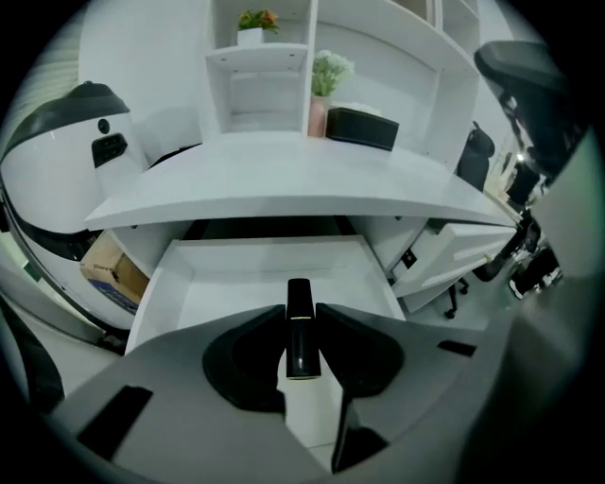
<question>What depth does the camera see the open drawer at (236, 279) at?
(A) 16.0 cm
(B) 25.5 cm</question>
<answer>(B)</answer>
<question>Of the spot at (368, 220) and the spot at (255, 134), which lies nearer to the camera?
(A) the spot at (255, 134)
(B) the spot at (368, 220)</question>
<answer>(B)</answer>
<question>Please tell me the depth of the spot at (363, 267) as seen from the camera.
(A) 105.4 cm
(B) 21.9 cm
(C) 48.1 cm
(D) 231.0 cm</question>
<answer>(B)</answer>
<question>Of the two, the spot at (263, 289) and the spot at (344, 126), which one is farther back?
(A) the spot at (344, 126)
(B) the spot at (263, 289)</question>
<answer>(A)</answer>
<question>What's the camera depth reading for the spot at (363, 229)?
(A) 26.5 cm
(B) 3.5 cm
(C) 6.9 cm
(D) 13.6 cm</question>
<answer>(A)</answer>
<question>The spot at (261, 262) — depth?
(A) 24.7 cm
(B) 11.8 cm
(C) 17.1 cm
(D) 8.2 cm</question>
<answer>(A)</answer>
